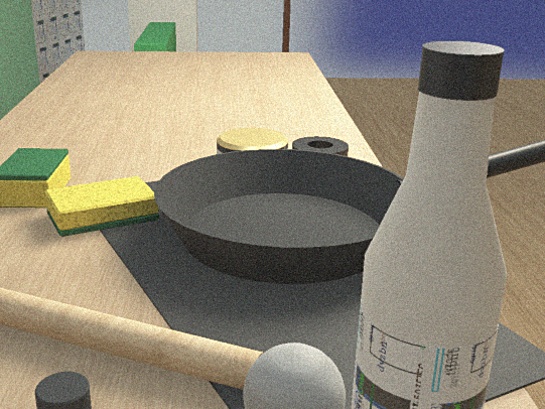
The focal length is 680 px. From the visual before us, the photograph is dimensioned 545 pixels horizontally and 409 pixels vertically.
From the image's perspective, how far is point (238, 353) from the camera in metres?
0.42

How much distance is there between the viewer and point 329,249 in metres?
0.52

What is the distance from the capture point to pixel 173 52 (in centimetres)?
150.6

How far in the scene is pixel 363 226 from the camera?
65.5cm

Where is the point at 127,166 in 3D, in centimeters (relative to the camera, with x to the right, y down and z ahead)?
(-17.4, -4.5, 81.1)

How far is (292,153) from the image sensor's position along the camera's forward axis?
0.73 metres

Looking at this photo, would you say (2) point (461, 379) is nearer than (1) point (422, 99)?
No

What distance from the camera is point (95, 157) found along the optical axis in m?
0.84

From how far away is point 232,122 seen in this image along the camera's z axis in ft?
3.28

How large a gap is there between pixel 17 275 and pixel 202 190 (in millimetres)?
206

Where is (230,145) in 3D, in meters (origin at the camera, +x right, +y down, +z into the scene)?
(-0.049, -0.068, 0.781)

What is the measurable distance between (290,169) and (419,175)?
1.506 ft

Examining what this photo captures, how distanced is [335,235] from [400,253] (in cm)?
35.6

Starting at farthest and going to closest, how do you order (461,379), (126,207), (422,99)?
1. (126,207)
2. (461,379)
3. (422,99)

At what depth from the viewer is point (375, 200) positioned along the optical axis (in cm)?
67.9

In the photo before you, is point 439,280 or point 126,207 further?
point 126,207

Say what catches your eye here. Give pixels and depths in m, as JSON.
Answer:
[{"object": "sponge", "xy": [30, 176], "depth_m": 0.675}, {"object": "ball", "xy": [294, 395], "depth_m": 0.354}]

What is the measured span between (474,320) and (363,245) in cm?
25.8
